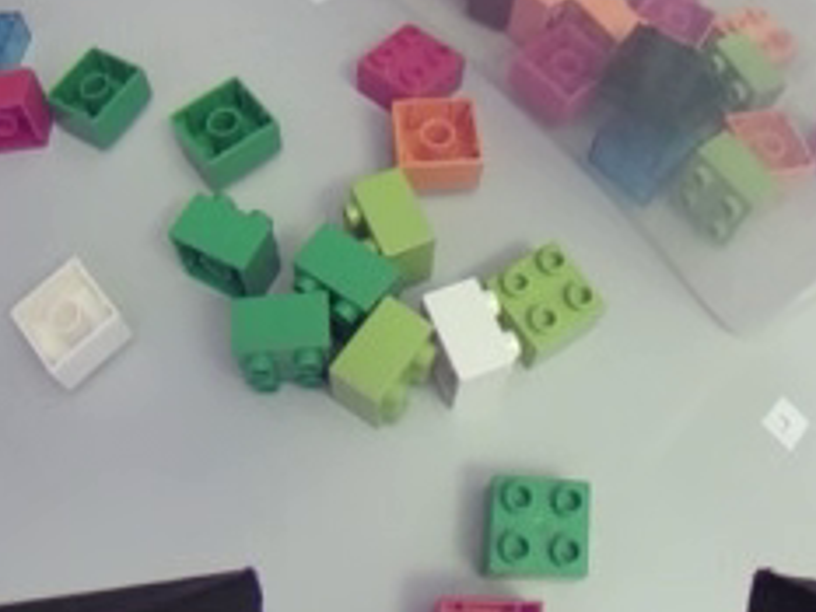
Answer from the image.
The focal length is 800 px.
To grasp the green brick located at [541, 508], the gripper must open about 3.1 cm.
